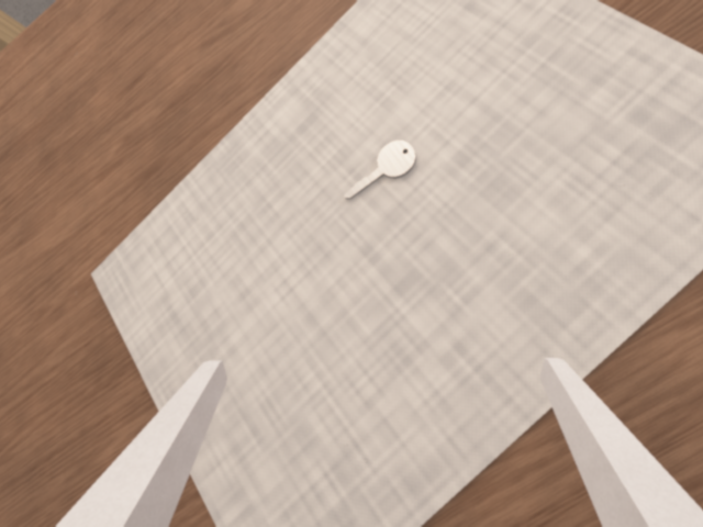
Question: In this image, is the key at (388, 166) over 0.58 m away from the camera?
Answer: no

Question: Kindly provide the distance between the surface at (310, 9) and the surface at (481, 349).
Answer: 0.307 m

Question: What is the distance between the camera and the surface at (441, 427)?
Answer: 0.210 m

